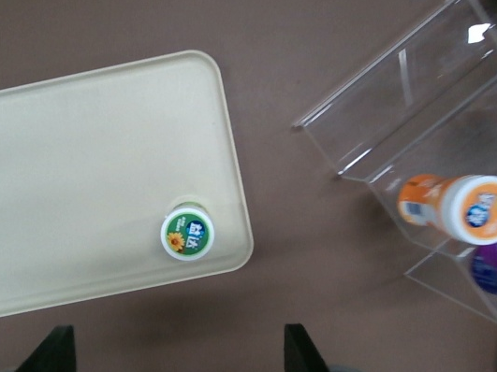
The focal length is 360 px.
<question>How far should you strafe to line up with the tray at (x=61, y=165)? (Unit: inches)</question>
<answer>Probably 6.6 inches to the left.</answer>
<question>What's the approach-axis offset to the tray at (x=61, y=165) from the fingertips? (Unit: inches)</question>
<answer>Approx. 11.5 inches.</answer>
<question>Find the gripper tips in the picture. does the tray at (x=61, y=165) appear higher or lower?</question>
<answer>In the picture, the tray at (x=61, y=165) appears higher than the gripper tips.</answer>
